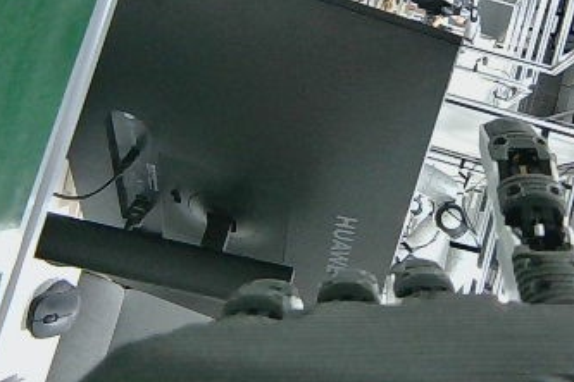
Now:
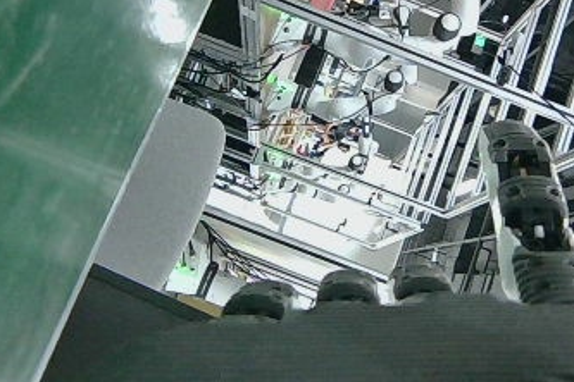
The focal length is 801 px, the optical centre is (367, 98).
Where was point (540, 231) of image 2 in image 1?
on the gripper
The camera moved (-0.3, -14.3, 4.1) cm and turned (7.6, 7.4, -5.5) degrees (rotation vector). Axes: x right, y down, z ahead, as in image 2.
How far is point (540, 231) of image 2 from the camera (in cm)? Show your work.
Match in image 1: it moves with the camera, so can't triangulate
Depth ≈ 19.7 cm
